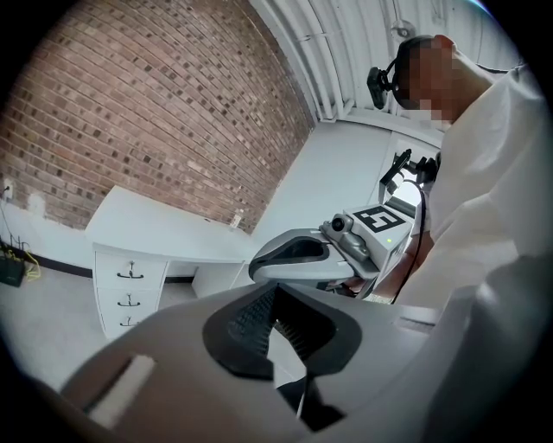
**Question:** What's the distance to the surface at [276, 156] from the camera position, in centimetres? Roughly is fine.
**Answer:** It's 143 centimetres away.

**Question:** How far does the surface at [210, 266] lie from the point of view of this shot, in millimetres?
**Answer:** Roughly 1094 millimetres.

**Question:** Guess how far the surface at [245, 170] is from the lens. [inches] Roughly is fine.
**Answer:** The depth is 48 inches.

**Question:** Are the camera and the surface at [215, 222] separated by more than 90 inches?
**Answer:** no

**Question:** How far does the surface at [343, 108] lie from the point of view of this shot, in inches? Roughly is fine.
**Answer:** 47 inches from the camera.

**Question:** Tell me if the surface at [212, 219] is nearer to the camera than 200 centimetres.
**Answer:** yes

